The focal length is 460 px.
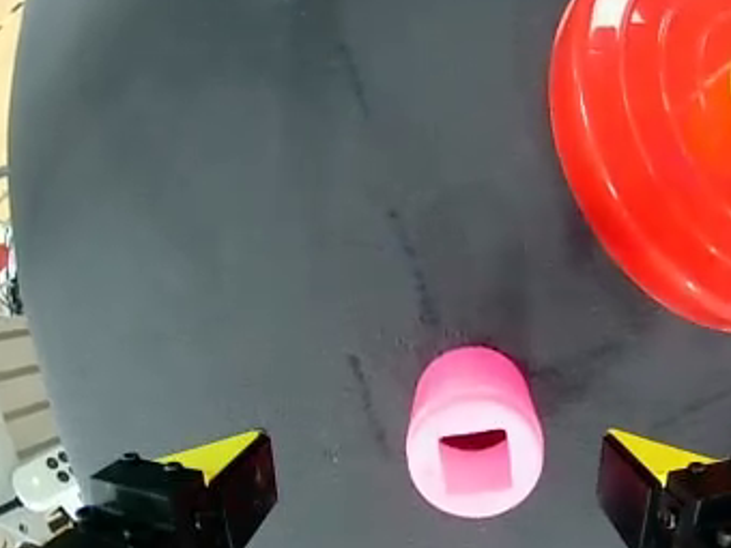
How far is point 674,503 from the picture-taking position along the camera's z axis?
0.200 feet

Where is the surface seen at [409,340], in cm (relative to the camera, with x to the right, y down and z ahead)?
(1.5, 2.3, 15.7)

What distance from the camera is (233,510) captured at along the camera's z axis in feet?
0.285

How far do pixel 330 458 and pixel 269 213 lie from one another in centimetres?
9.5

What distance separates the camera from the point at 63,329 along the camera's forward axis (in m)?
0.194

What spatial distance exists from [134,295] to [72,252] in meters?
0.049

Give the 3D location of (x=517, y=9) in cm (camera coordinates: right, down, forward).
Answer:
(5.3, -10.2, 14.6)

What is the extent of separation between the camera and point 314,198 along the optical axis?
163mm

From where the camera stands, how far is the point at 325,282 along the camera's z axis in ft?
0.535

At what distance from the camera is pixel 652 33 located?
11.3 centimetres

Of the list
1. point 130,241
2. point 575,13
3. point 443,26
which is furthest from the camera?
point 130,241

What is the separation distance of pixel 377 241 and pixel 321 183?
0.098ft

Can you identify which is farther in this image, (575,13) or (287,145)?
(287,145)

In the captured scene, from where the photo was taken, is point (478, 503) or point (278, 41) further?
point (278, 41)

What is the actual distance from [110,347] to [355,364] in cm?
11.9

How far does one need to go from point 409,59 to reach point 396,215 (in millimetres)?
60

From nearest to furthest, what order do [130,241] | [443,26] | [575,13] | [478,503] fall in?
1. [478,503]
2. [575,13]
3. [443,26]
4. [130,241]

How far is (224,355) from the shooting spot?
173 millimetres

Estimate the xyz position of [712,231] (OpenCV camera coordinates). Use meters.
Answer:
(0.107, -0.014, 0.112)

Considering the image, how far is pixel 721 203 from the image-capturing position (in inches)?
4.34

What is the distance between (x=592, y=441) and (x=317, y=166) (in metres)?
0.144

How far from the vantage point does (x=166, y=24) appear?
17.9 centimetres

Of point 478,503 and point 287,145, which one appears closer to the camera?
point 478,503
